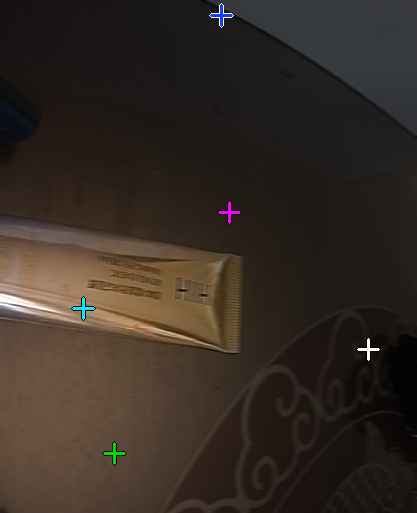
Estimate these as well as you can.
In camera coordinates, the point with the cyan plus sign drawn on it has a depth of 0.113 metres.
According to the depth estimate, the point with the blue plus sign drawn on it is 0.183 metres from the camera.
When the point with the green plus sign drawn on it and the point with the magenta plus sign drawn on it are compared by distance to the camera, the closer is the point with the green plus sign drawn on it.
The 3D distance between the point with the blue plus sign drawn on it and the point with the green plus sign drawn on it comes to 0.178 metres.
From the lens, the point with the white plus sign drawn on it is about 0.220 metres away.
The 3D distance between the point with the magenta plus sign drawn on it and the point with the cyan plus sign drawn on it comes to 0.073 metres.
